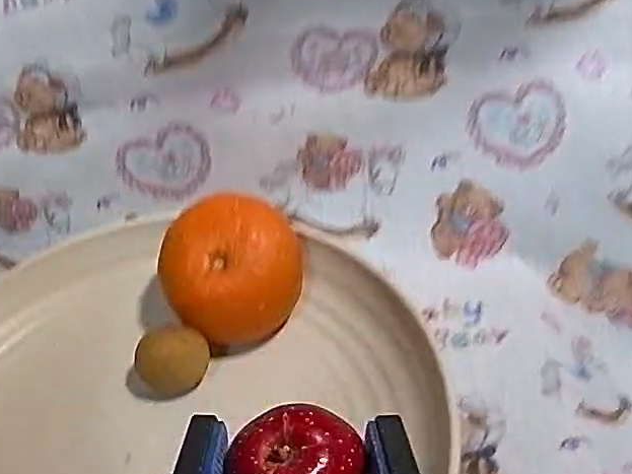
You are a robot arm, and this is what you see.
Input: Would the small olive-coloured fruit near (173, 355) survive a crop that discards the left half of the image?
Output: no
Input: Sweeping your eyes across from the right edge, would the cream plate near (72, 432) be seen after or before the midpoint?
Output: after
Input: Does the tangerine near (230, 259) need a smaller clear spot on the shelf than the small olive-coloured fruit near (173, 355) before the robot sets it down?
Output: no
